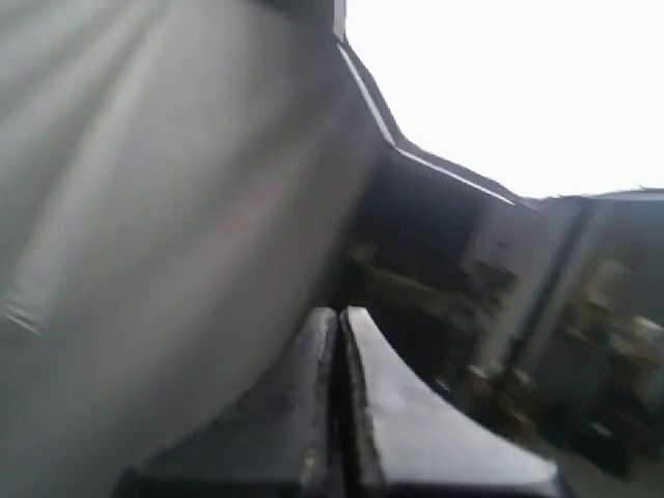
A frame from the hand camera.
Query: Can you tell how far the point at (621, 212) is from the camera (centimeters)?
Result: Around 334.1 centimeters.
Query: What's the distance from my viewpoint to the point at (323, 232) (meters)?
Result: Maybe 1.176 meters.
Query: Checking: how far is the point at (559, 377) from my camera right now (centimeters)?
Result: About 362.3 centimeters from the camera.
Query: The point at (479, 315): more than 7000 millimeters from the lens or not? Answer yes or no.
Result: No.
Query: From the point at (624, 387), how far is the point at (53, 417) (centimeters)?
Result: Approximately 359.6 centimeters.
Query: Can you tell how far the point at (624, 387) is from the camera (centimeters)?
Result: 344.3 centimeters, roughly.
